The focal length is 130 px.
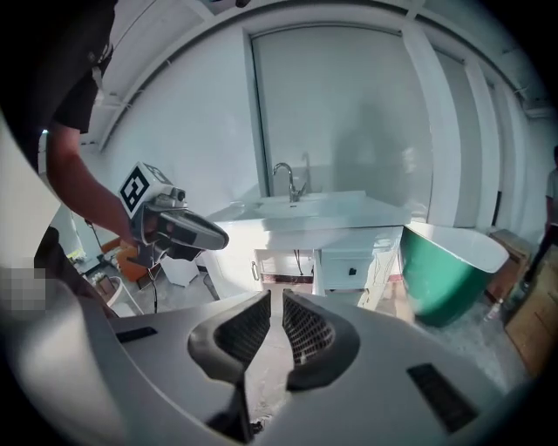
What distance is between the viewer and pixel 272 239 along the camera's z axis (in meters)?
0.536

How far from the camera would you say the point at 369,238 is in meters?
0.443

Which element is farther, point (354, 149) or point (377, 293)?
point (354, 149)

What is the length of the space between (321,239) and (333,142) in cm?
78.7

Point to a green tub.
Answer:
[450, 266]

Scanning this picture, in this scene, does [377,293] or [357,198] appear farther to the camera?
[357,198]

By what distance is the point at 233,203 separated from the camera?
1007mm

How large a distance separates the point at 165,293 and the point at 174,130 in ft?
5.514

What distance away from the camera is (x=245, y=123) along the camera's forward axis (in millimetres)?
790

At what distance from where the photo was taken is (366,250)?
1.505 ft

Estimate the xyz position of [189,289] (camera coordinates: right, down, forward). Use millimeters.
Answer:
(-949, 698, 1148)

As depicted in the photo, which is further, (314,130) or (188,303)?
(188,303)

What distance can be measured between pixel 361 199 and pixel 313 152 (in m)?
0.486

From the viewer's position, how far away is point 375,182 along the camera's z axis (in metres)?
0.868

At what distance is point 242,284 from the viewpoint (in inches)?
26.72

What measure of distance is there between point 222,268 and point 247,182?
2.038 ft

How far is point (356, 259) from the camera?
0.479 metres

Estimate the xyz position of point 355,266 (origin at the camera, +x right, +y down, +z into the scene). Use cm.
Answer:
(31.6, 18.1, 49.1)
